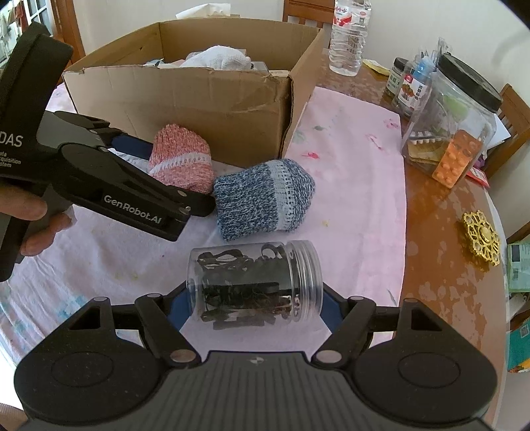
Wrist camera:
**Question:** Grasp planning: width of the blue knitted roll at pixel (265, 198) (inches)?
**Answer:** 3 inches

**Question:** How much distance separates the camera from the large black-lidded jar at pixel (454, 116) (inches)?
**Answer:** 7 inches

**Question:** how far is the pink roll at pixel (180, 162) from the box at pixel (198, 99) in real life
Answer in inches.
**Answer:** 2 inches

